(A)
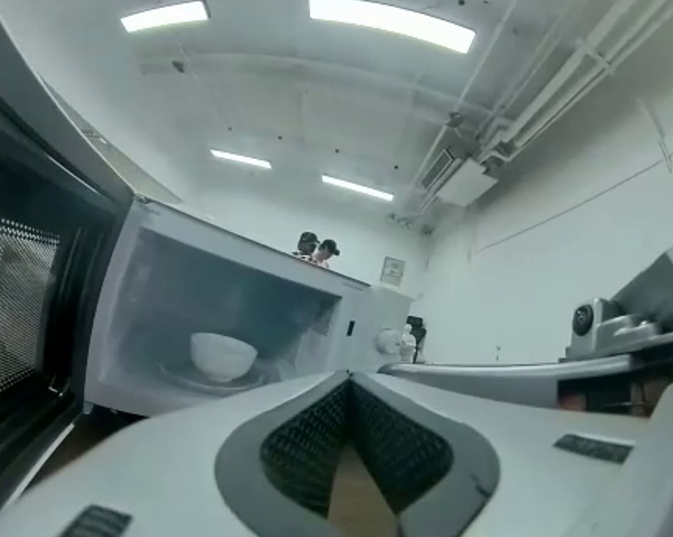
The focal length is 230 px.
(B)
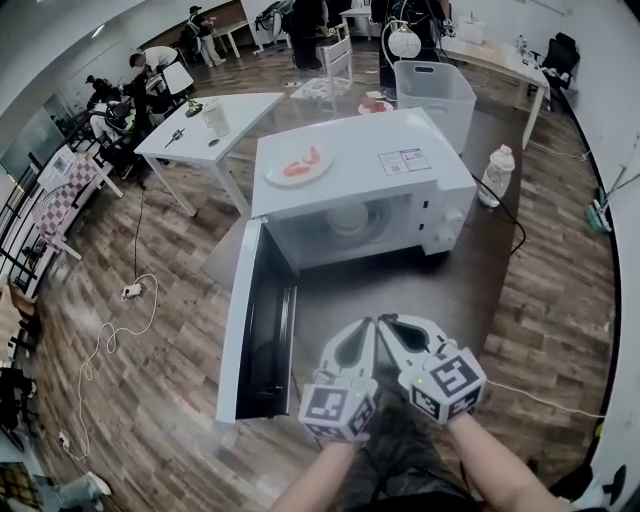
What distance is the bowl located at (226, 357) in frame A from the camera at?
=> 1.0 ft
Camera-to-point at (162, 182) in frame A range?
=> 13.0 ft
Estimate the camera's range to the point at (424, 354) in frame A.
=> 11.6 ft
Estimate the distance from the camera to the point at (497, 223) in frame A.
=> 8.2 ft
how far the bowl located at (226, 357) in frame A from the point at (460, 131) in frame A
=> 10.0 ft
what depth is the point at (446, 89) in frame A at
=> 6.5 ft
